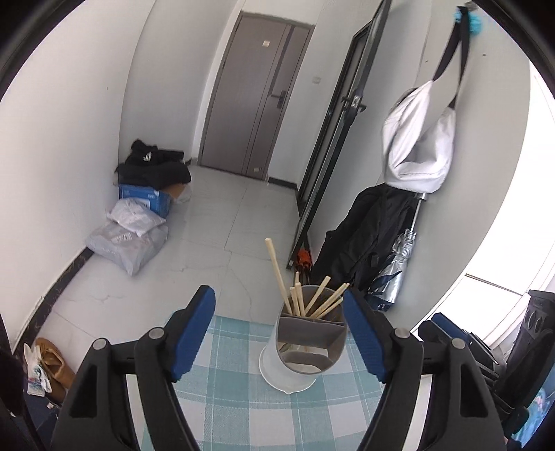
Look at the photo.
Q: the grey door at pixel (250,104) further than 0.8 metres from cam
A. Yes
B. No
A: A
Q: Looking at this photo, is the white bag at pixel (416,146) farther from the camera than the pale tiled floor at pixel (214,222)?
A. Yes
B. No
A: B
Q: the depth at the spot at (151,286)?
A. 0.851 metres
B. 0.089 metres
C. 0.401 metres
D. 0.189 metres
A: A
